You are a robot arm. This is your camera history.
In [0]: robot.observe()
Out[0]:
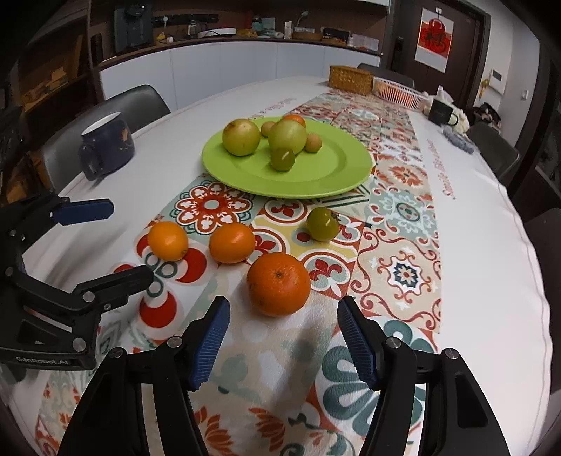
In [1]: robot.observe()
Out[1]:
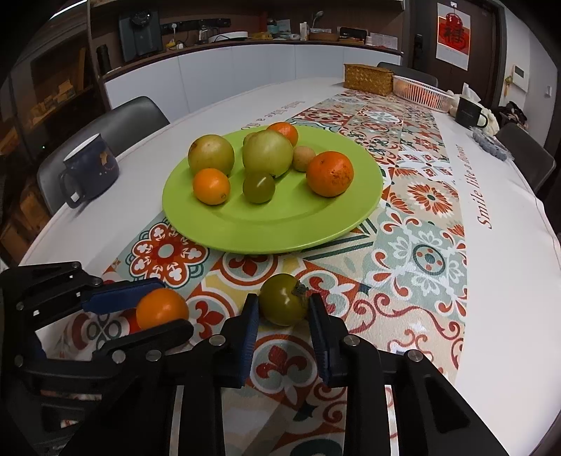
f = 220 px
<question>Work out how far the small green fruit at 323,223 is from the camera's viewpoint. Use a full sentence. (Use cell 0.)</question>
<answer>The depth of the small green fruit at 323,223 is 17.3 centimeters.</answer>
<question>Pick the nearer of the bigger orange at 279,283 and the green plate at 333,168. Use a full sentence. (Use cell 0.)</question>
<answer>Looking at the bigger orange at 279,283 and the green plate at 333,168, the camera sits closer to the bigger orange.</answer>
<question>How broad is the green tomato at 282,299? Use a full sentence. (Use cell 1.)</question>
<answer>The estimated width of the green tomato at 282,299 is 2.7 centimeters.</answer>
